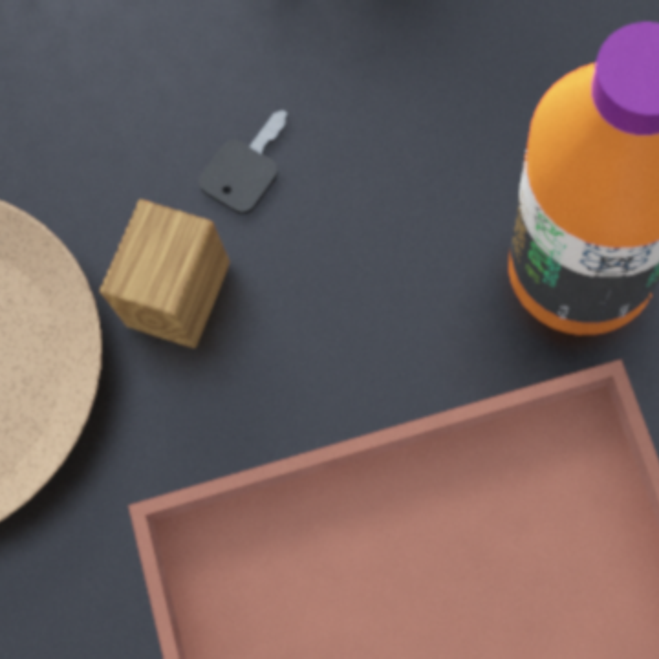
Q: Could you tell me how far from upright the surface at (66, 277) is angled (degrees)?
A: About 48°
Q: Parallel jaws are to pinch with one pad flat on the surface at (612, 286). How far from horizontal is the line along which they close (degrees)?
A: About 0°
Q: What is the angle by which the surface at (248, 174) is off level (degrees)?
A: About 0°
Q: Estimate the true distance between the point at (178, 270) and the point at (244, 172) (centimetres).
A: About 7 centimeters
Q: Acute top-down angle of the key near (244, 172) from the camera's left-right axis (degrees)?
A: About 56°
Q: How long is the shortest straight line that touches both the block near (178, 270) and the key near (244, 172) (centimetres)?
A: About 2 centimeters
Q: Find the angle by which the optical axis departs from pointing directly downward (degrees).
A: About 18°
